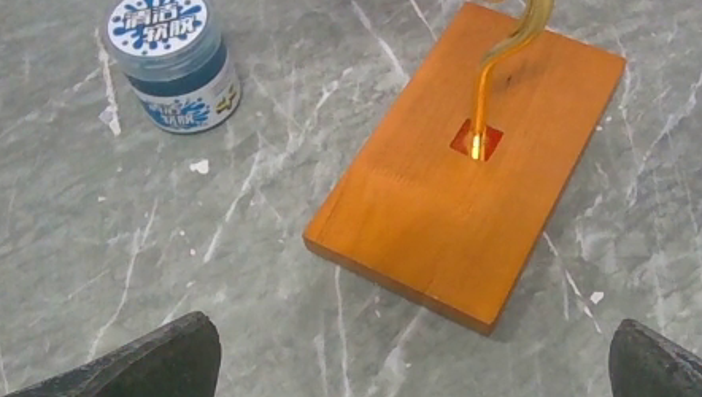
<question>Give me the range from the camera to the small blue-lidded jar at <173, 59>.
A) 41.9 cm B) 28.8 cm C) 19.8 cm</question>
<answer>A</answer>
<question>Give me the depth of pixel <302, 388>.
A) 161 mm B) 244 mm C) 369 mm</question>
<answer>C</answer>
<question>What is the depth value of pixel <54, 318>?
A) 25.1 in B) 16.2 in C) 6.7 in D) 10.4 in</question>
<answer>B</answer>
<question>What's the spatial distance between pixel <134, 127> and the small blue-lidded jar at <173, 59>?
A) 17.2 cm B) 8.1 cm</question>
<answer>B</answer>
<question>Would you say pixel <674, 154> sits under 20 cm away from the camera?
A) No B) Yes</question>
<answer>A</answer>
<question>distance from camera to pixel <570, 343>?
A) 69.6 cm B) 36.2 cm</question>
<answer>B</answer>
